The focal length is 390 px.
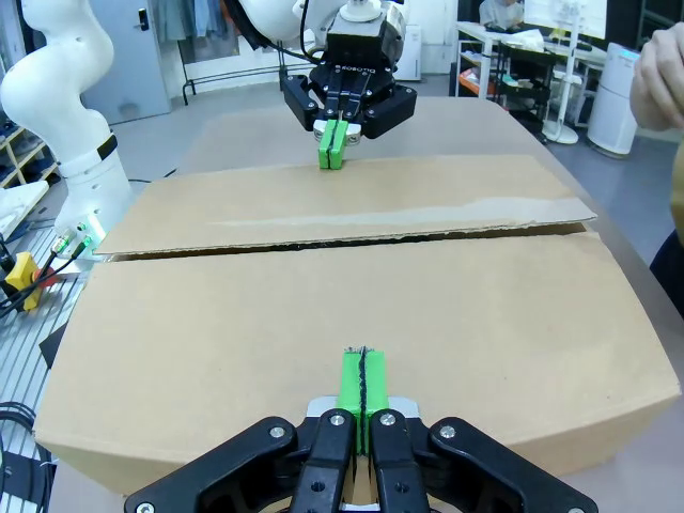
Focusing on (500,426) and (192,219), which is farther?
(192,219)

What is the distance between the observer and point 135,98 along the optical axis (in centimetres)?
323.7

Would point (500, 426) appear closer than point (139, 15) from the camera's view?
Yes

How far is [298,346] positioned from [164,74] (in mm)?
4103

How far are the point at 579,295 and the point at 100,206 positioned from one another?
0.69 metres

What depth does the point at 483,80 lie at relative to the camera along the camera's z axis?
240.6 centimetres

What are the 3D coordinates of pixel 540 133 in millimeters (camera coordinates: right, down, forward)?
(1487, -1005, 2539)

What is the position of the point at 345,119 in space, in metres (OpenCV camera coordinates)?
(0.003, -0.122, 0.305)

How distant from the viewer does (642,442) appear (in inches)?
8.37

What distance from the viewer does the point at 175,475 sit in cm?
7.4

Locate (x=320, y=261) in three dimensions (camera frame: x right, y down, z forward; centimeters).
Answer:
(-1.3, -0.3, 22.1)

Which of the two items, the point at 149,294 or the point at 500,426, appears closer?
the point at 500,426

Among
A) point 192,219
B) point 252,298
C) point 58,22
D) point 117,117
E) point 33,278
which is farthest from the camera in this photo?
point 117,117

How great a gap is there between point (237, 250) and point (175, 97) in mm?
4277

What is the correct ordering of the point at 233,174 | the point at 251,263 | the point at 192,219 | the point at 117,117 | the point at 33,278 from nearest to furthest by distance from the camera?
the point at 251,263 → the point at 192,219 → the point at 233,174 → the point at 33,278 → the point at 117,117

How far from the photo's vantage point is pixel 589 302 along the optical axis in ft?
0.59

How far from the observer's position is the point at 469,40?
109.97 inches

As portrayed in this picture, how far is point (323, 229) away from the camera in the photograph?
243 millimetres

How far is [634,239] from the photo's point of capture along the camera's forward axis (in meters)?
1.71

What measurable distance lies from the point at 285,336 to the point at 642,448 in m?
0.28

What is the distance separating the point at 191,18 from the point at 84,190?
3.52 metres

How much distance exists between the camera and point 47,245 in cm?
68.6

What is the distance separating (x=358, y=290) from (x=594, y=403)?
131 millimetres
